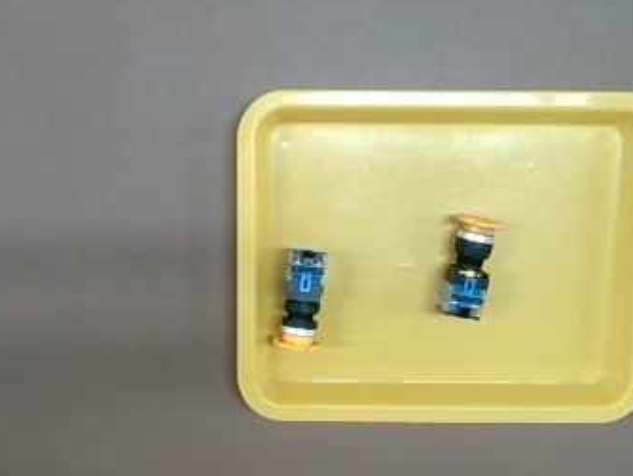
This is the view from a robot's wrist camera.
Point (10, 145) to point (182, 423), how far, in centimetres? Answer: Approximately 27.4 cm.
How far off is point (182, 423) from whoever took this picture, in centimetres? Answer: Approximately 62.0 cm.
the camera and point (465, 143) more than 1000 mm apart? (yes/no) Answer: No.
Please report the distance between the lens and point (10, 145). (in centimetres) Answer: Approximately 58.2 cm.
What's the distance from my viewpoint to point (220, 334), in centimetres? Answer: Approximately 61.2 cm.
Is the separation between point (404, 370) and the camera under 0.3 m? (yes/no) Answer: No.
